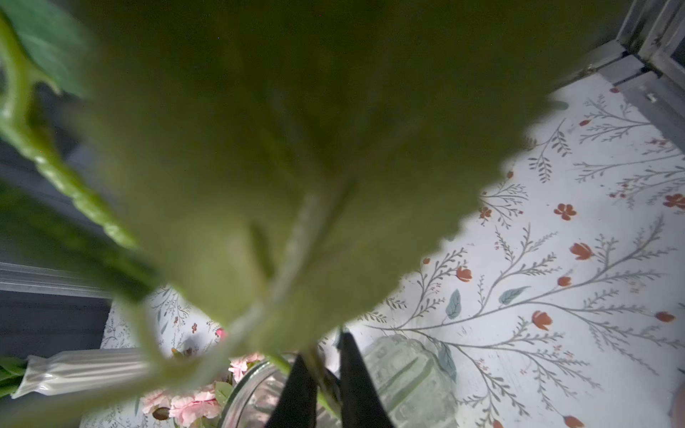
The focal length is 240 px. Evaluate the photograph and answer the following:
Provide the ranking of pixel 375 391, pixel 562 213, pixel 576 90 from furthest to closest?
pixel 576 90
pixel 562 213
pixel 375 391

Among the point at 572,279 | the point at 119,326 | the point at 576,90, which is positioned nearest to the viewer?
the point at 572,279

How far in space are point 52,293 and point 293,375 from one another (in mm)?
917

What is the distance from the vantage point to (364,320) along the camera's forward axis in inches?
12.57

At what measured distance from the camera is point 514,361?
0.233 meters

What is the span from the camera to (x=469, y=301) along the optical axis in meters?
0.268

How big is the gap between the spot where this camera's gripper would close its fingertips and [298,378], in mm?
28

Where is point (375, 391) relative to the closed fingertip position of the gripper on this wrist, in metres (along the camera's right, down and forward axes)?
(0.011, -0.005, -0.030)

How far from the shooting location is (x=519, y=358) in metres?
0.232

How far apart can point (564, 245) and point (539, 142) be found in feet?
0.381

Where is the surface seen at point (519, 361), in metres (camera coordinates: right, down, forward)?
(0.182, 0.136, 0.231)

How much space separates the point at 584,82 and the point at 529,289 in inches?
9.38

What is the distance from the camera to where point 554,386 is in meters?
0.214

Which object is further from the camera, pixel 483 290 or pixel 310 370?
pixel 483 290

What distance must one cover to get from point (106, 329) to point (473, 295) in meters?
0.920

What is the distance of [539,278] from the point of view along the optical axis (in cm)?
24.4

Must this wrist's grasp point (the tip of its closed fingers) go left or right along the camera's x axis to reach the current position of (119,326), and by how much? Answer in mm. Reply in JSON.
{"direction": "left", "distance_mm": 565}

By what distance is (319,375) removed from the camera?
3.92 inches

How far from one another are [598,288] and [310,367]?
292mm

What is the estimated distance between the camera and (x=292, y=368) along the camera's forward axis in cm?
7.4

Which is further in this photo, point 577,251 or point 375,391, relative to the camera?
point 577,251

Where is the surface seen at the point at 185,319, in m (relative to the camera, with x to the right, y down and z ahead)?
(-0.311, 0.218, 0.510)

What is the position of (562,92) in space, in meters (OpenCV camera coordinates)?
(0.280, -0.133, 0.290)

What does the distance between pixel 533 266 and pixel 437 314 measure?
0.109 metres

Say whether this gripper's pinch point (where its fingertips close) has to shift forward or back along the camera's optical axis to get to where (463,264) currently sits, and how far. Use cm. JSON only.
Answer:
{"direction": "forward", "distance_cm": 18.8}

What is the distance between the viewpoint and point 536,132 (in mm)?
289
